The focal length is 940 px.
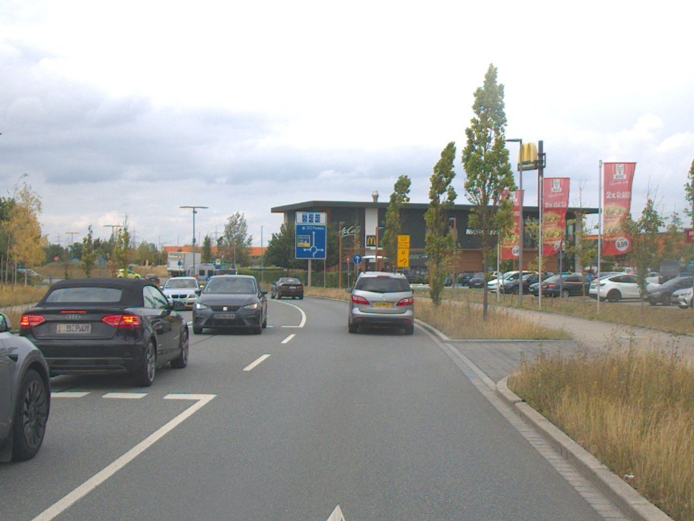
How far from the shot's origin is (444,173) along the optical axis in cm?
3737

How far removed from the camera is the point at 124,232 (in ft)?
215

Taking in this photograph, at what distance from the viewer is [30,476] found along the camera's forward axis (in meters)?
7.08

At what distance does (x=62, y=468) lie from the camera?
744 cm

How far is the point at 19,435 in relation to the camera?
737 cm

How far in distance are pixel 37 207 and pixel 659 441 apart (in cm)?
6436

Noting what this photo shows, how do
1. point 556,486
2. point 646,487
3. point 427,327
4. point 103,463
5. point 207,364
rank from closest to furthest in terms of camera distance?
point 646,487 → point 556,486 → point 103,463 → point 207,364 → point 427,327

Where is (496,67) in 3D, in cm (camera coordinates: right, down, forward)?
(427, -523, 2691)

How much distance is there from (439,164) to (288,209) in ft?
125

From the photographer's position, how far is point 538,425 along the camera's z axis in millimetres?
9753

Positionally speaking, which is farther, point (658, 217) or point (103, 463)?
point (658, 217)

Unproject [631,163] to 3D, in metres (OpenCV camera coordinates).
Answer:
(12.57, -4.08, 41.62)

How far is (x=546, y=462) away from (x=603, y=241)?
35.3 m

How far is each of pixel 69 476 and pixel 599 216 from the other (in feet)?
123

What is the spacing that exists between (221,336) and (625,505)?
17.2 meters

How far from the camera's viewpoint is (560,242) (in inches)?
1964

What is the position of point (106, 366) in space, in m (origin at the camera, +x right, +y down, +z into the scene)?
(-3.09, 1.30, 12.14)

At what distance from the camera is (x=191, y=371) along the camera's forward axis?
1494cm

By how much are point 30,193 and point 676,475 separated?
64.4 meters

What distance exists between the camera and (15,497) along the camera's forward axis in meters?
6.42

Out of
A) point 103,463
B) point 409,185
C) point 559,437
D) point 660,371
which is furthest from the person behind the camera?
point 409,185

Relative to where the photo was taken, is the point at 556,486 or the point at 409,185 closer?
the point at 556,486

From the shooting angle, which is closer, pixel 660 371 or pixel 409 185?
pixel 660 371
